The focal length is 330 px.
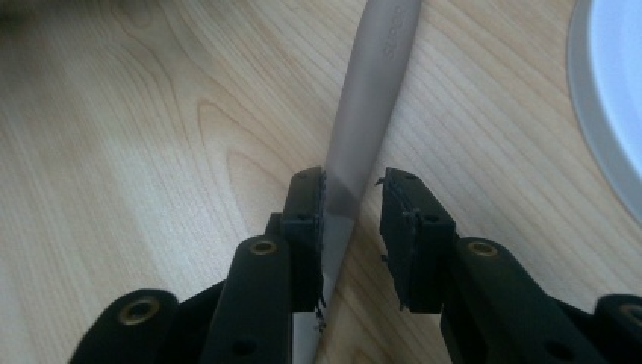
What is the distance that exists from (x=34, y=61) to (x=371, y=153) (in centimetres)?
17.0

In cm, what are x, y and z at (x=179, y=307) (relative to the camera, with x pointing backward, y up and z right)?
(-5.8, -2.2, -2.5)

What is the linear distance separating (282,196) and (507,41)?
0.117 meters

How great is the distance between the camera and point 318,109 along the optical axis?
5.47 inches

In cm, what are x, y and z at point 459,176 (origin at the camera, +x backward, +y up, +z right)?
(-12.7, 0.2, 5.4)

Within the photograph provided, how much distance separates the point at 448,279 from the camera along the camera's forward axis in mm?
72

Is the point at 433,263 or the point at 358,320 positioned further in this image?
the point at 358,320

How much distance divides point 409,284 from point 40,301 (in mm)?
140

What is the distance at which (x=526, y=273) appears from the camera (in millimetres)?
62

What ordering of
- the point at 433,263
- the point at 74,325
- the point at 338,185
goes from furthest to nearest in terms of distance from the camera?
the point at 74,325 → the point at 338,185 → the point at 433,263

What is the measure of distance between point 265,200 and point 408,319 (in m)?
0.068

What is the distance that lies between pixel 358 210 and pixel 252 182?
0.049 meters

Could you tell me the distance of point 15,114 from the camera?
150 mm

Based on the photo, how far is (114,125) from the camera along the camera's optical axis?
14.5cm

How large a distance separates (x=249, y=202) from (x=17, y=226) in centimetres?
9.8

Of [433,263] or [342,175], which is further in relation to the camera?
[342,175]

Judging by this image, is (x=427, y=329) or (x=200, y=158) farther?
(x=200, y=158)

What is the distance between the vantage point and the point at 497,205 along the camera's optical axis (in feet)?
0.404

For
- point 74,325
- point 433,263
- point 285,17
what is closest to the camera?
point 433,263

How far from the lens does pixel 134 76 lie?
0.494 ft

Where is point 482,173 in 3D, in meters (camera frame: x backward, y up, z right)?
(-0.127, 0.003, 0.062)

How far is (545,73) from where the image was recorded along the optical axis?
13.6 cm

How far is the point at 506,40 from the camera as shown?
141 millimetres
